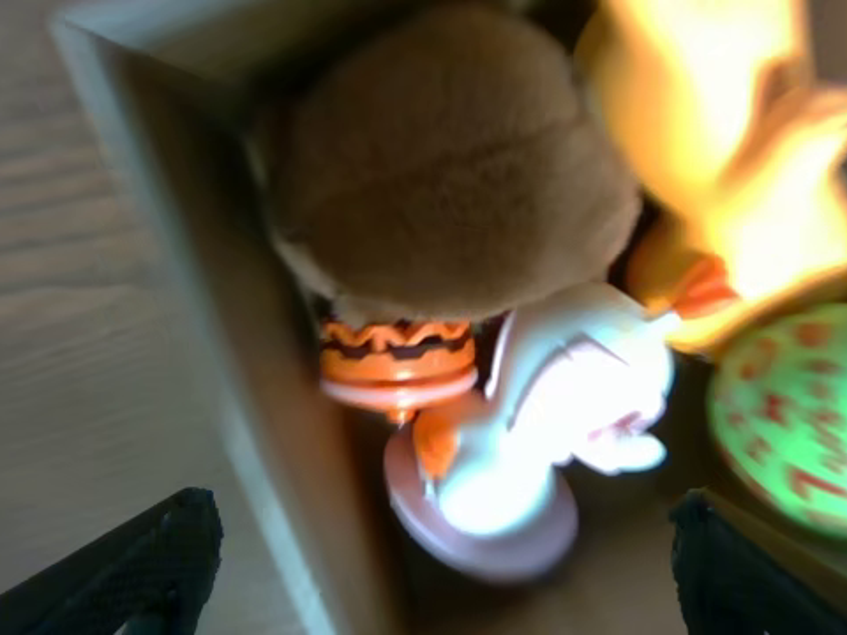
How wide do my fingers need to spread to hold the plush at (457, 196)? (Unit: centimetres) 8.4
